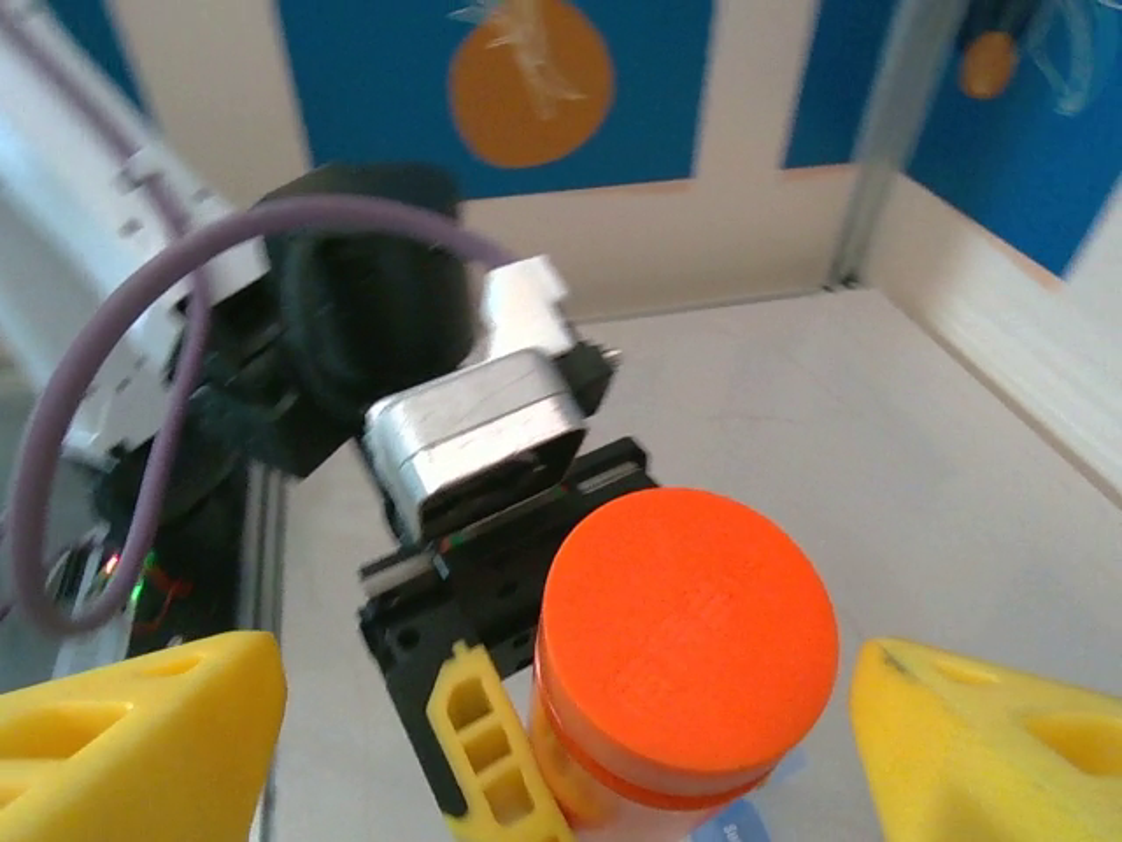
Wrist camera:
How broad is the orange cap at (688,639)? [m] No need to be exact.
I'd put it at 0.05 m.

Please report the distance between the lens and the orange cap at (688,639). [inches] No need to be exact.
Depth: 4 in.

